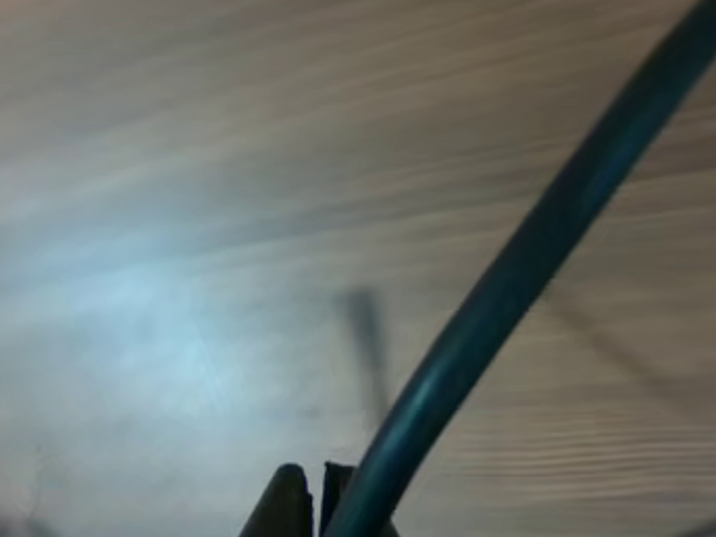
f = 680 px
(1) quick check: the spot at (94, 352) or the spot at (419, 186) closer to cam?
Solution: the spot at (419, 186)
(2) quick check: the spot at (704, 134) or the spot at (146, 244) closer to cam?
Solution: the spot at (704, 134)
(3) Camera distance of the spot at (257, 53)? (in cm)
Solution: 39.5 cm
(4) How far is the spot at (169, 236) located from the spot at (115, 71)? (in cm)
Solution: 12.0 cm
(5) From the camera, how far is the spot at (115, 71)? (in cm)
Solution: 43.2 cm
(6) What's the distance to the spot at (169, 236) from the camera position? (in cm)
Solution: 41.0 cm
